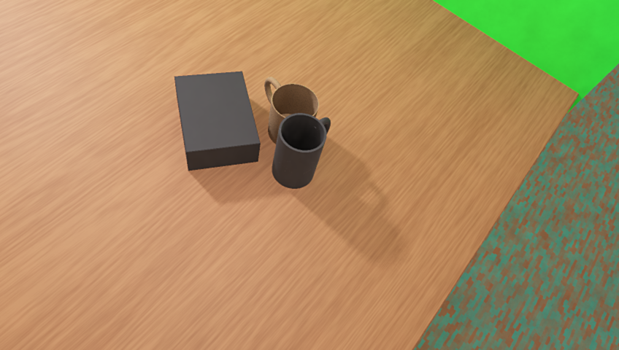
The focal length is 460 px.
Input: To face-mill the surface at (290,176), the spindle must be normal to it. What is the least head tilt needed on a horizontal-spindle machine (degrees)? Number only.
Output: 0
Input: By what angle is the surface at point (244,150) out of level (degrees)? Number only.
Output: 90
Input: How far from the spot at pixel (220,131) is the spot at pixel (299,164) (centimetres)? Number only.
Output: 12.8
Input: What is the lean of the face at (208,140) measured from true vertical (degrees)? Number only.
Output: 90
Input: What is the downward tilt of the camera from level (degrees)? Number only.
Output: 57
